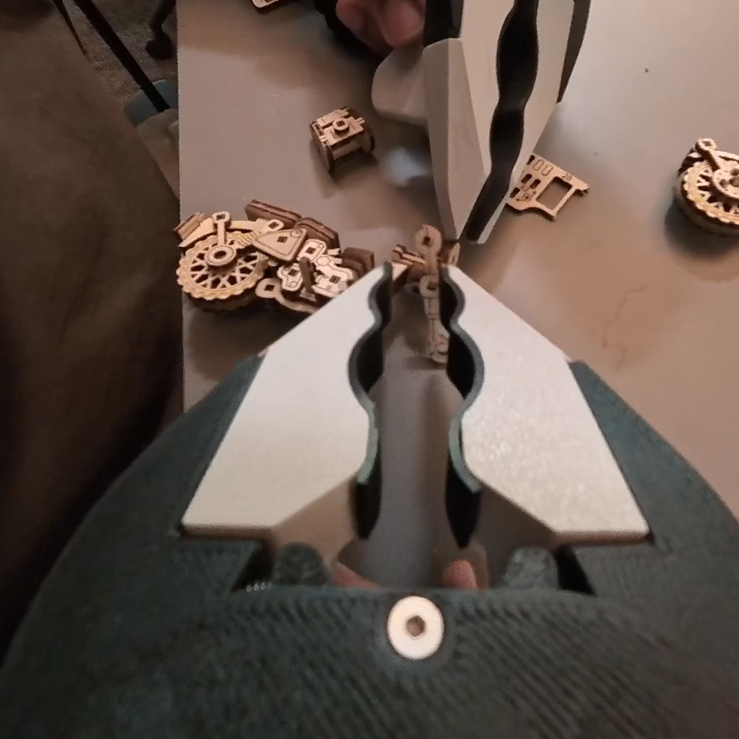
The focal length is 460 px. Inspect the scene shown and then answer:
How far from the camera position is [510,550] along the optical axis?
0.240 feet

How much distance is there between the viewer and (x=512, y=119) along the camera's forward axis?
15.3 centimetres

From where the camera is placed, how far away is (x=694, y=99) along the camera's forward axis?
18.3cm

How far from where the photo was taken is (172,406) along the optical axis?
21.7cm

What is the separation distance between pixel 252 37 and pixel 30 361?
0.187m

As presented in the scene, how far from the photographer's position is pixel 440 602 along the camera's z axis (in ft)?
0.183

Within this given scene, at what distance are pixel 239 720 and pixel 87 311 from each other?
0.630 feet

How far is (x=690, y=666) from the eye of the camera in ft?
0.158

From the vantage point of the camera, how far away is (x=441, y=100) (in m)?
0.139

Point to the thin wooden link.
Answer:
(430,289)

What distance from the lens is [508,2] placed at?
13.4 centimetres

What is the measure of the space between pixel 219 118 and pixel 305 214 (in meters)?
0.073

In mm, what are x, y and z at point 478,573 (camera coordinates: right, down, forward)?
(37, 64, 156)

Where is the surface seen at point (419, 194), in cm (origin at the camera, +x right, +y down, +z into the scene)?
(2.3, -7.8, 19.2)
